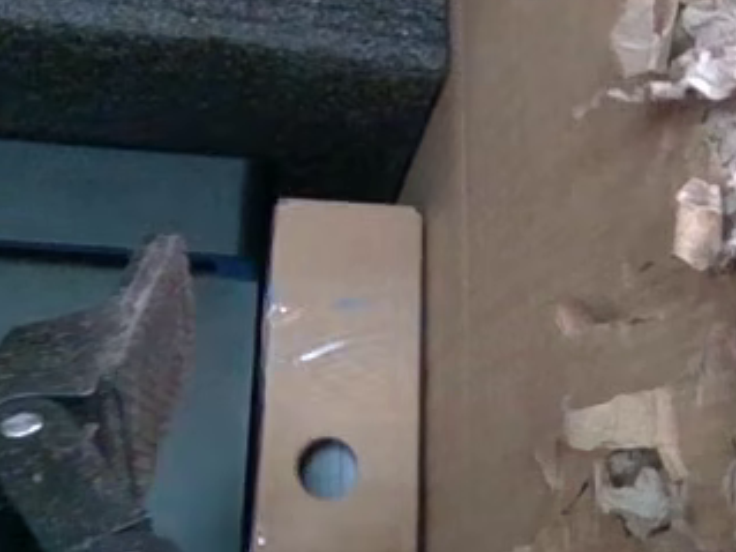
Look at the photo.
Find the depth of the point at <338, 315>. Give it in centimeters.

Roughly 33.6 centimeters from the viewpoint.

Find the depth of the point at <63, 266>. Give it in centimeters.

Roughly 38.6 centimeters from the viewpoint.

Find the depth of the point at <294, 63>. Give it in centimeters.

Roughly 33.0 centimeters from the viewpoint.

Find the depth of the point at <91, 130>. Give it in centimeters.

Roughly 36.9 centimeters from the viewpoint.

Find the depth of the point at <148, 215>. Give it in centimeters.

Roughly 37.5 centimeters from the viewpoint.

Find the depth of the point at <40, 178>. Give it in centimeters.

Roughly 37.3 centimeters from the viewpoint.

